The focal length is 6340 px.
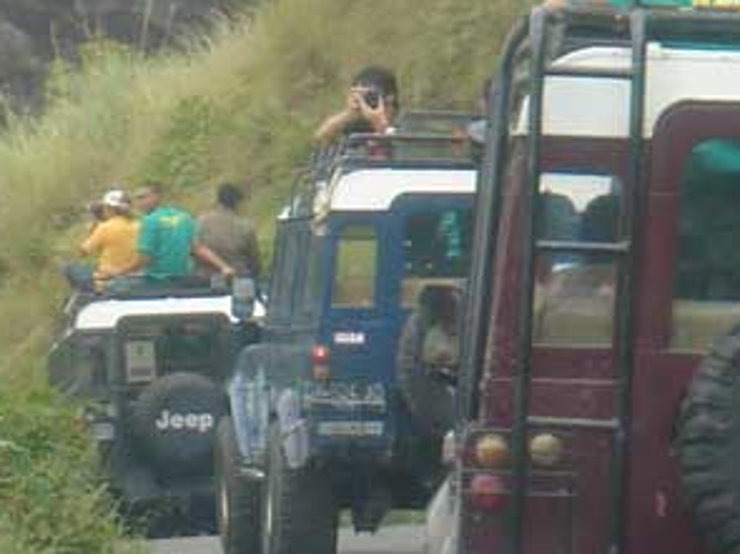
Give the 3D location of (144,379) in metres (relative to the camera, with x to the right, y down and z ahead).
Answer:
(-1.32, 0.60, 37.14)

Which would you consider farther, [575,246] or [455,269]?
[455,269]

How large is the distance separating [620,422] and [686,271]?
131cm

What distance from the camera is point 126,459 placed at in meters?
35.5

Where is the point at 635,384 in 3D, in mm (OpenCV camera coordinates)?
(588, 239, 14078)

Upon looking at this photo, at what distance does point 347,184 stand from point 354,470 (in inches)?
47.8

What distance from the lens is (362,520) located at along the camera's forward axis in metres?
27.8

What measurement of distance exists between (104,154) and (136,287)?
21.5 m

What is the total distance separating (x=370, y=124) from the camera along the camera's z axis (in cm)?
3026

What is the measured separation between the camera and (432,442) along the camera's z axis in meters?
26.8

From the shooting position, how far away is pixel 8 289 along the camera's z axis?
194 ft

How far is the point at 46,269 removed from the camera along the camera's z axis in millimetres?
58310

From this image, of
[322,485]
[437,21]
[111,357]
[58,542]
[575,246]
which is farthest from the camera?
[437,21]

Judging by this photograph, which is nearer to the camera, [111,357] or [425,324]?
[425,324]

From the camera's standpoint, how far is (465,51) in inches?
1791

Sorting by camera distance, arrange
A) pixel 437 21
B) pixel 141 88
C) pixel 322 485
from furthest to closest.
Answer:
pixel 141 88, pixel 437 21, pixel 322 485

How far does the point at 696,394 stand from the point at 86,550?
32.4ft

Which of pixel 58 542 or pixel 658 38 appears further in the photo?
pixel 58 542

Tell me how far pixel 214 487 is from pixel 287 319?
23.7 feet

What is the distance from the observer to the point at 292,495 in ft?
89.6

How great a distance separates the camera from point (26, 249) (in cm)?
5936

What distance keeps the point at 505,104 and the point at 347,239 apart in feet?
38.2

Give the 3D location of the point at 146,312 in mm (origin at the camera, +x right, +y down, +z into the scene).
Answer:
(-1310, 206, 37231)
